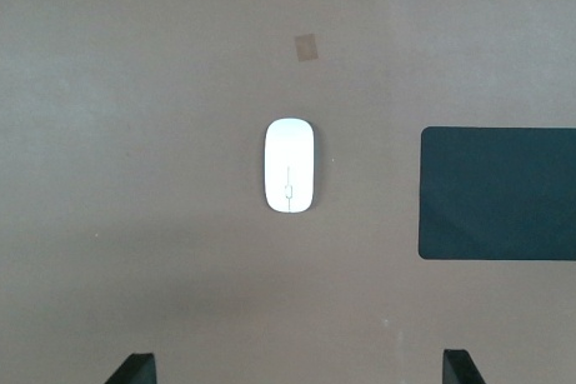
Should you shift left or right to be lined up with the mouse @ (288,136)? left
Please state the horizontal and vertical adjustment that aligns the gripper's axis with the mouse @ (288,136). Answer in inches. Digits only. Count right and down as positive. -1.7, -2.9
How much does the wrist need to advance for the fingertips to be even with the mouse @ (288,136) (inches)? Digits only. 16.6
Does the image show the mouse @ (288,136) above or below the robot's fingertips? above
